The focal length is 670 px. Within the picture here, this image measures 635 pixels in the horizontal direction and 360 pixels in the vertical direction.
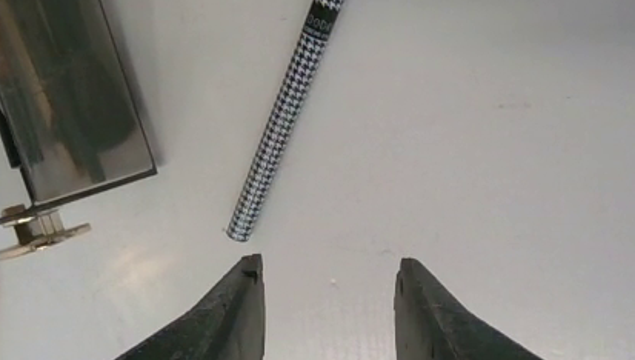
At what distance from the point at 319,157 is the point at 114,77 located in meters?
0.09

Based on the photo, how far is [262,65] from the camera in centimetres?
24.4

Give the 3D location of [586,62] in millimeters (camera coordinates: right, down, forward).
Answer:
(79, -34, 192)

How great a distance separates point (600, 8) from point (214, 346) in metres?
0.15

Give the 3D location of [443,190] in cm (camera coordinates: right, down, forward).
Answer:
(4.2, 0.3, 22.0)

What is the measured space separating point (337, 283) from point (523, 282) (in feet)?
0.23

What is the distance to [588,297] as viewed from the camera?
0.20 meters

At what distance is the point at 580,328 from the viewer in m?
0.21

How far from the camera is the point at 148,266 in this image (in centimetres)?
29.0

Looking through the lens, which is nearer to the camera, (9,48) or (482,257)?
(482,257)

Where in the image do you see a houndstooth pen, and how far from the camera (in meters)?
(302, 70), 0.230 meters

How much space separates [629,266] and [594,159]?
34 mm

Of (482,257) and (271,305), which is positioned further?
(271,305)

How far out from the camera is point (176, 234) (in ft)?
0.92

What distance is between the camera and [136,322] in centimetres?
30.0

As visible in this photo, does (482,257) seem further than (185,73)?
No

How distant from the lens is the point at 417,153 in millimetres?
222

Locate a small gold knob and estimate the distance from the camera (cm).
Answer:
(40,231), 25.5 cm

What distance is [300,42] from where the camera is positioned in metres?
0.23
